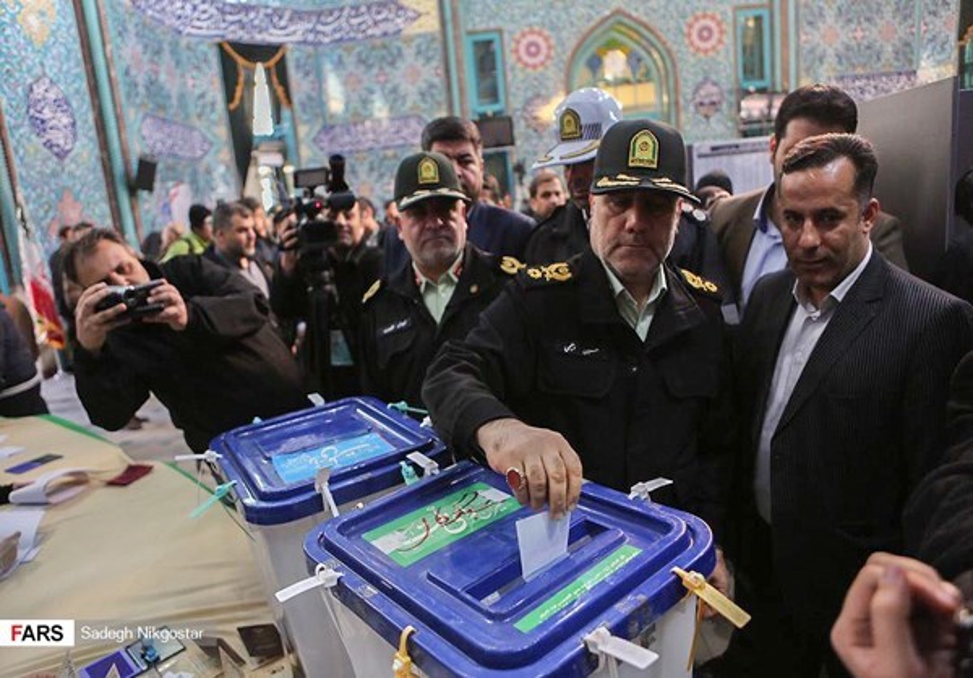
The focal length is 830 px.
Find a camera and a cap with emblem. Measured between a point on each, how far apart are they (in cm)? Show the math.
Camera: at (315, 210), depth ≈ 274.9 cm
Cap with emblem: at (641, 159), depth ≈ 177.7 cm
Difference across the image ≈ 89.7 cm
Depth difference = 274.9 - 177.7 = 97.2 cm
Total distance = √(difference across the image² + depth difference²) = √(89.7² + 97.2²) = 132.3 cm
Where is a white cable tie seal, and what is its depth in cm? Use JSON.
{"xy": [620, 649], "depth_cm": 110.1}
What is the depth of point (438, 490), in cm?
149.9
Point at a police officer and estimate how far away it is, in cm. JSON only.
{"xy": [599, 354], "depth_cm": 181.6}
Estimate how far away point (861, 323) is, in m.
1.823
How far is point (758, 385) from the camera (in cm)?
201.5
